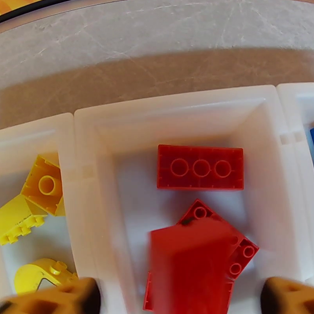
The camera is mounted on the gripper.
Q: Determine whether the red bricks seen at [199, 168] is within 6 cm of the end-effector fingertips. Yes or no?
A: No.
